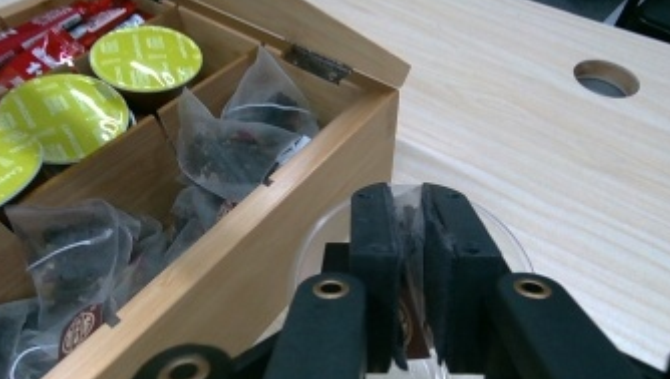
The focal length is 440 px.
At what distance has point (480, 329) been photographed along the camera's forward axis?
7.6 centimetres

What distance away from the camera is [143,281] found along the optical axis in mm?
171

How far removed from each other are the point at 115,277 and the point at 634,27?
3.390ft

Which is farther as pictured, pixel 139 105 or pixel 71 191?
pixel 139 105

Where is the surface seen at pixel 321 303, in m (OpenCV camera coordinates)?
(-0.002, 0.017, 0.066)

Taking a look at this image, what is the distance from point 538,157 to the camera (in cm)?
27.9

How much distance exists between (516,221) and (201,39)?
0.214 metres

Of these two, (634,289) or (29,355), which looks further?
(634,289)

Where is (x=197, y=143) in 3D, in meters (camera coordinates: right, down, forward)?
(-0.059, -0.020, 0.195)

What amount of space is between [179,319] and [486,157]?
0.211 m

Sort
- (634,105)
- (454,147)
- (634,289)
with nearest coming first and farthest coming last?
1. (634,289)
2. (454,147)
3. (634,105)

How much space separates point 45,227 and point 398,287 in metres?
0.157

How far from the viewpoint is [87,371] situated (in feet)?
0.429

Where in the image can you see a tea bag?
(408, 251)

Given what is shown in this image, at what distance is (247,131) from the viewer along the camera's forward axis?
200 mm

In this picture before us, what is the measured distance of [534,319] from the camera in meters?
0.060

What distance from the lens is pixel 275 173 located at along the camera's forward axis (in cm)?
17.5

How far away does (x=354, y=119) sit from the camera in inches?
7.68
